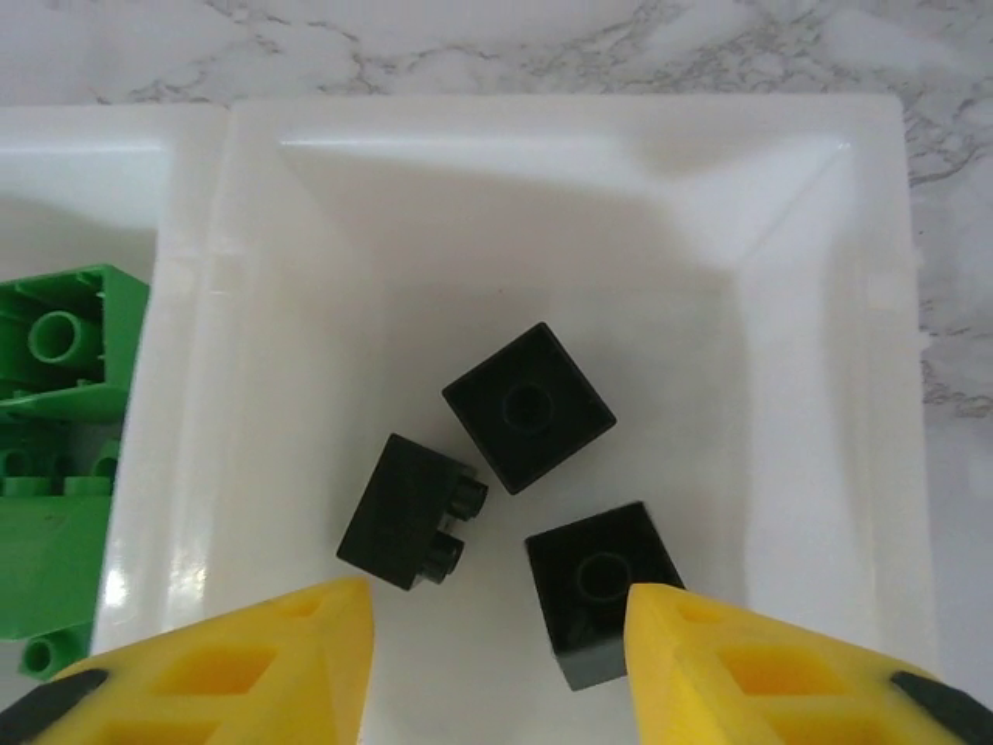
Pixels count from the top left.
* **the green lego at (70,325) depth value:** 15 cm
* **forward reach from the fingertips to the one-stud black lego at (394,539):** 5 cm
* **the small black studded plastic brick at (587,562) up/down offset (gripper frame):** 3 cm down
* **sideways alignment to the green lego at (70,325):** 11 cm left
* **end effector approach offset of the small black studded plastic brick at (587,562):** 4 cm
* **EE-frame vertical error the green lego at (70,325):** 2 cm up
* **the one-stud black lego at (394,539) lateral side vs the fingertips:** left
